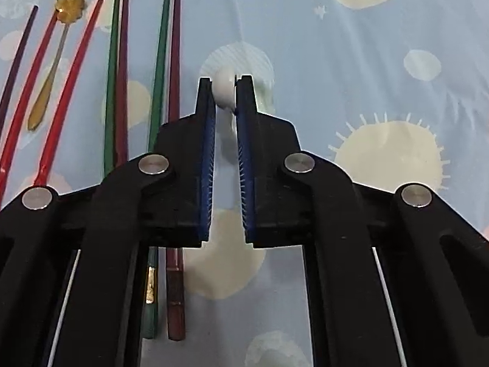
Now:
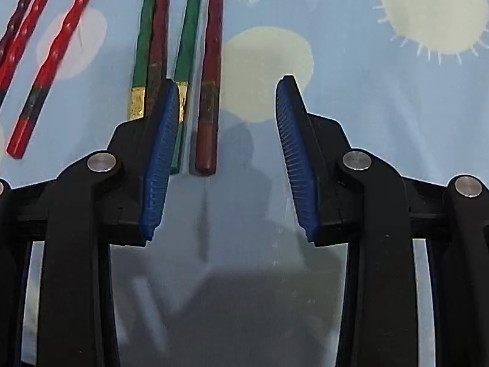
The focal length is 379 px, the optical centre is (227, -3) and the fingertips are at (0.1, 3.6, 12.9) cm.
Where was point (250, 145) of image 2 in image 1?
[214, 318]
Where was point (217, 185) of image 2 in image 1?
[188, 348]
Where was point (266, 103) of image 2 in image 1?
[226, 281]
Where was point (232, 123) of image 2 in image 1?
[196, 302]
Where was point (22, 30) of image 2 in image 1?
out of view
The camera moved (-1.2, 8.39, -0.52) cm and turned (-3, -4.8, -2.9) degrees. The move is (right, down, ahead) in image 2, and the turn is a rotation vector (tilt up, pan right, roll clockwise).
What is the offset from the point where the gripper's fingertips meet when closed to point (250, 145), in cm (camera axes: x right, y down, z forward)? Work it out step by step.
Same point in image 1: (214, 318)
Lens distortion: too large to triangulate
Depth: about 14.2 cm
Right of the camera: about 0.9 cm
Down from the camera: about 5.9 cm
From the fingertips = (right, down, depth) - fingertips = (0.9, 5.9, 14.2) - (0.1, 3.6, 12.9) = (0.8, 2.3, 1.3) cm
Between the fingers? no
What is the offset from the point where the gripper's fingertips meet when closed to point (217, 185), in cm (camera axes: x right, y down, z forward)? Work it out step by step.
Same point in image 1: (188, 348)
Lens distortion: too large to triangulate
Depth: about 13.2 cm
Right of the camera: about -0.4 cm
Down from the camera: about 7.2 cm
From the fingertips = (right, down, depth) - fingertips = (-0.4, 7.2, 13.2) - (0.1, 3.6, 12.9) = (-0.5, 3.6, 0.3) cm
Between the fingers? no
